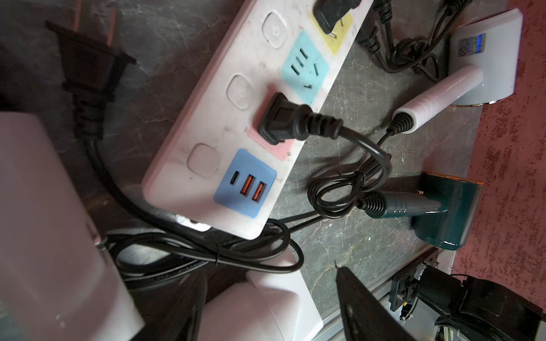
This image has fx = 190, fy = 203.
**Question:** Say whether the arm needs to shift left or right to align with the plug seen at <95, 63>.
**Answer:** Left

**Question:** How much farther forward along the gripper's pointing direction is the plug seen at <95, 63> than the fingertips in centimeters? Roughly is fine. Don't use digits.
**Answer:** Three centimetres

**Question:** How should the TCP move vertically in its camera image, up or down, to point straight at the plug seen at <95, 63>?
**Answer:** Up

